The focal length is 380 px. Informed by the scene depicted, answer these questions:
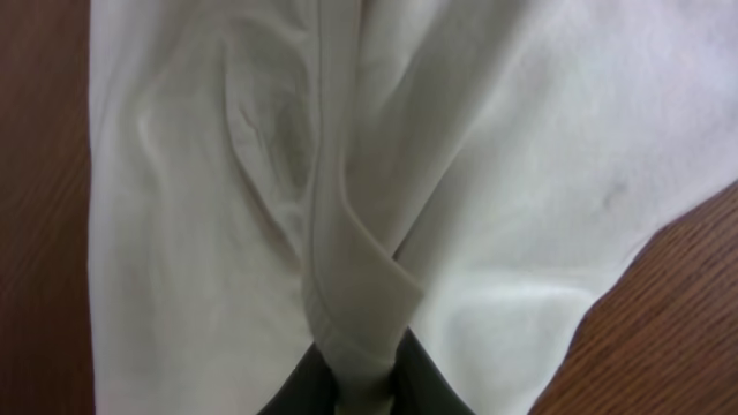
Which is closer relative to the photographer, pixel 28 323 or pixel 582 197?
pixel 582 197

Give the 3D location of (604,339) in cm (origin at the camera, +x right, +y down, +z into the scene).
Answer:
(7.7, 4.3, 12.3)

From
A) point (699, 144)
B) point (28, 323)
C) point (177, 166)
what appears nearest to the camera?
point (699, 144)

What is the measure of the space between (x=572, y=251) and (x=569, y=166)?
1.14 inches

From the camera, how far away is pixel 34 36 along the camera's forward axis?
0.864 feet

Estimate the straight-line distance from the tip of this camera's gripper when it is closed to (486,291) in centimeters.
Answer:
5.8

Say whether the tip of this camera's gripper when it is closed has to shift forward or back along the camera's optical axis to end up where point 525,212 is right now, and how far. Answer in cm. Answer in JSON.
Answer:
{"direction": "forward", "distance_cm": 3.5}

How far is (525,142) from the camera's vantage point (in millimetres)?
129

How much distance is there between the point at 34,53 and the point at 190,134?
0.631 ft

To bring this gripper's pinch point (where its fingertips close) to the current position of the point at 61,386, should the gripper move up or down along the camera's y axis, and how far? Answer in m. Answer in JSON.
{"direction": "down", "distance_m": 0.075}

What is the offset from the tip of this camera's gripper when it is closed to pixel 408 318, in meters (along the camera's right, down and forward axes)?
(0.015, 0.006, 0.041)

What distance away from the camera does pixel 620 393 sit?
4.70 inches

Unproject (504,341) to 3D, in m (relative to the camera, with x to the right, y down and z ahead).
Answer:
(0.047, 0.047, 0.132)

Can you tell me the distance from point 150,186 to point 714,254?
8.78 inches

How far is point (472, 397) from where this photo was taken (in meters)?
0.135

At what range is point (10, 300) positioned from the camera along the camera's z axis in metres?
0.249

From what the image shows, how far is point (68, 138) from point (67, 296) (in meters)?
0.101

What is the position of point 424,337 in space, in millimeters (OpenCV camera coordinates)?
(20, 47, 137)

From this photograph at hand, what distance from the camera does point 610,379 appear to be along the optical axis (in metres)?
0.121

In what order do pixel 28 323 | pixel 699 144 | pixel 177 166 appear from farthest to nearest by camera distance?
1. pixel 28 323
2. pixel 177 166
3. pixel 699 144

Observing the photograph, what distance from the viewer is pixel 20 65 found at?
0.266 metres

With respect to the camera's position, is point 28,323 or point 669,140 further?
point 28,323

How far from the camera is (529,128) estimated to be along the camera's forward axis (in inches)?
5.06

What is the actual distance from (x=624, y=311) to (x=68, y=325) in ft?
0.954

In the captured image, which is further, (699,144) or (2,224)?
(2,224)

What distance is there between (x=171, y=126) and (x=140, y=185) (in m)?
0.033

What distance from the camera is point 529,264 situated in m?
0.131
